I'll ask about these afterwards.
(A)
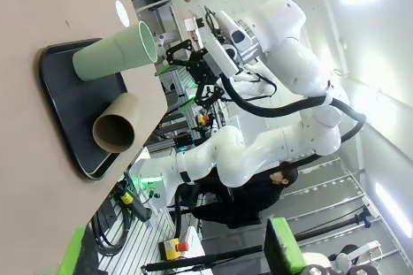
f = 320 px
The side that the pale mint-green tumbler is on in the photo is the left.
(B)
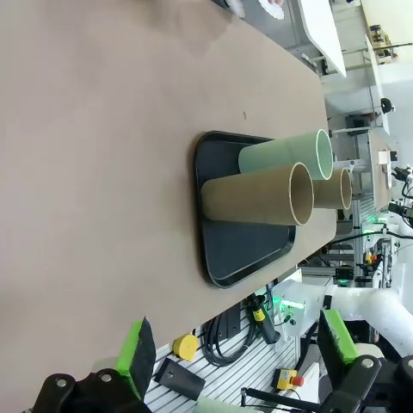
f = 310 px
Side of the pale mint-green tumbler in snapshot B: right.
